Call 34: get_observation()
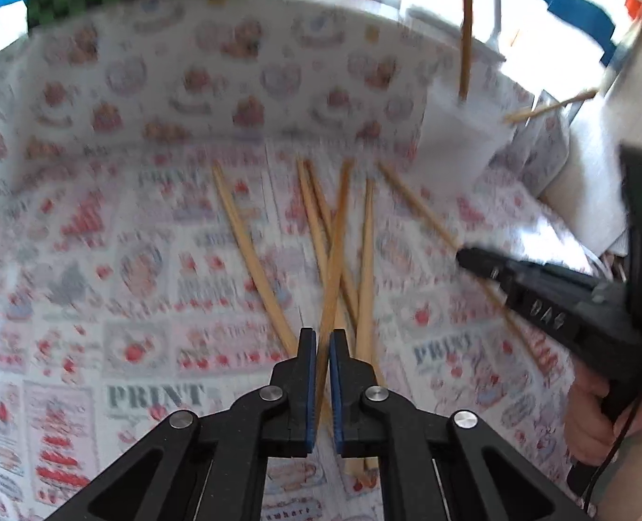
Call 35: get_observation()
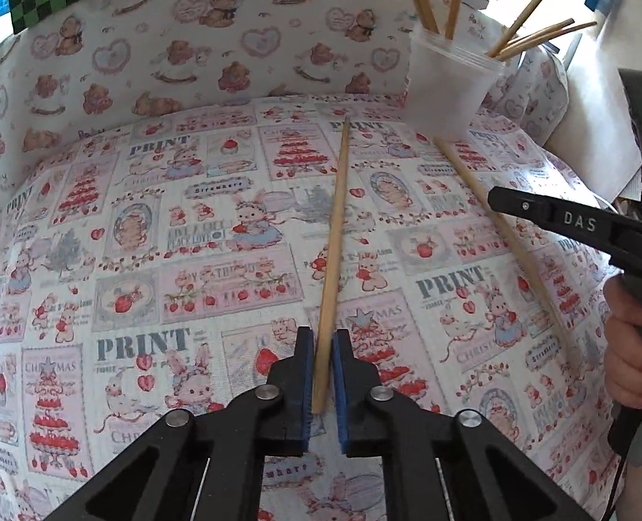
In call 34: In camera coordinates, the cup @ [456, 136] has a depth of 221 millimetres.
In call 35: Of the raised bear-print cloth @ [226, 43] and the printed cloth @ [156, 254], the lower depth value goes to the printed cloth.
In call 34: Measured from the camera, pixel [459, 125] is 210 millimetres away.
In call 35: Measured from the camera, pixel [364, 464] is 102 millimetres away.
